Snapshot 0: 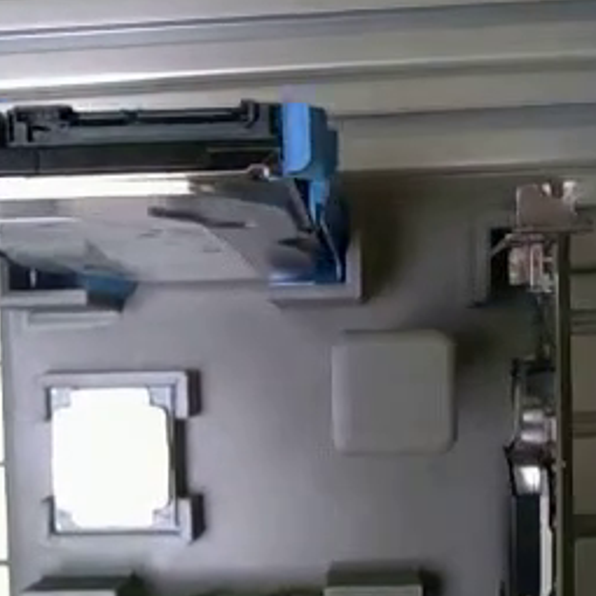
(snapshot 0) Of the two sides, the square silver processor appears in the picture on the left.
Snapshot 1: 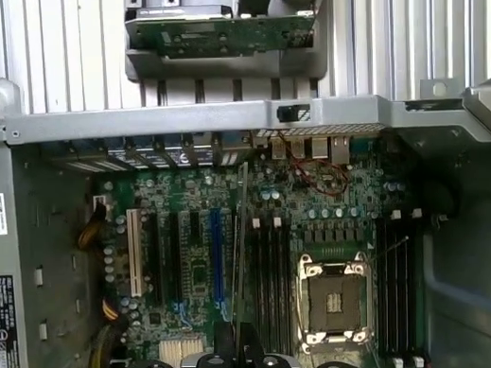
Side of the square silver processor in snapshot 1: right.
